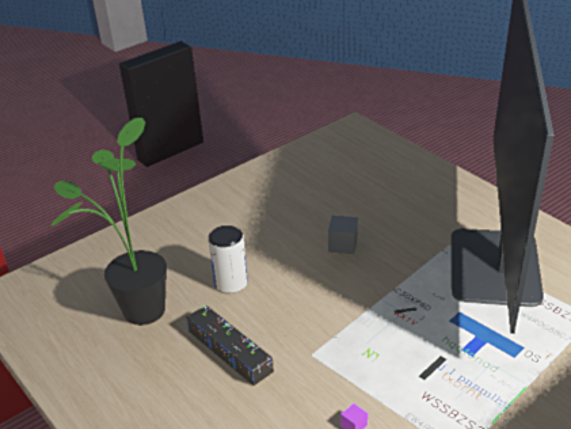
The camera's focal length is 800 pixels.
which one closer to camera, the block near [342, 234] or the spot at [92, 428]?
The spot at [92, 428]
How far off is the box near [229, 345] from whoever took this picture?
1.37 metres
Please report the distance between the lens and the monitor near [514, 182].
1.33 metres
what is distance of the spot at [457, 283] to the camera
1.52 metres
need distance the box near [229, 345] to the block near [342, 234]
0.36 metres
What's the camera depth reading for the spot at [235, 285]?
1.52 metres
